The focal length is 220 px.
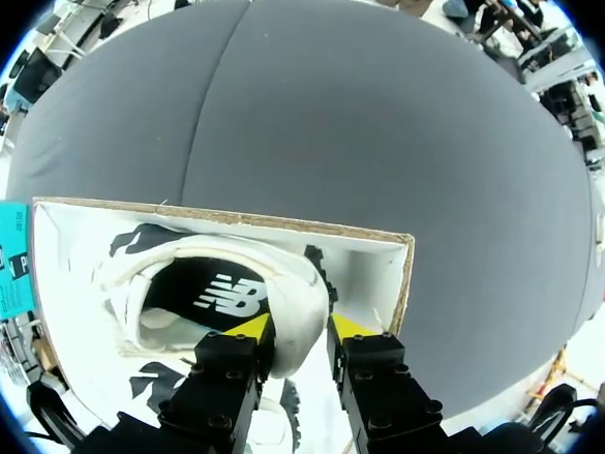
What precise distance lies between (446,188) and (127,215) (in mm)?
286

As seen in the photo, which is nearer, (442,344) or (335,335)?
(335,335)

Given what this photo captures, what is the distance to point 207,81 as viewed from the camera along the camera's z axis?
0.197 meters

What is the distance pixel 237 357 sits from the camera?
0.068 meters

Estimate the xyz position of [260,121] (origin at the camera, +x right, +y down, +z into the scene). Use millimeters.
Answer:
(-42, -106, 198)

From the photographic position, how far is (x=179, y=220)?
0.326 feet

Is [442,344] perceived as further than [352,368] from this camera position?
Yes

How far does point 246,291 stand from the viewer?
0.461 feet

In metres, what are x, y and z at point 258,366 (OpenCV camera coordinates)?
(-0.018, 0.057, 0.075)

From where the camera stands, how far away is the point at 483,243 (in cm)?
20.2

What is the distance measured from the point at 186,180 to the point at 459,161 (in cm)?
30.4

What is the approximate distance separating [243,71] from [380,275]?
0.247 m

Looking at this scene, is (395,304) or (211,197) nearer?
(395,304)

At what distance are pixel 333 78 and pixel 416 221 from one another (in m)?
0.178

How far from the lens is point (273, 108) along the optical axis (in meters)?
0.198

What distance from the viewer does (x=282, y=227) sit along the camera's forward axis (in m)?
0.098

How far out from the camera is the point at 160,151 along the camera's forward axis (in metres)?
0.196
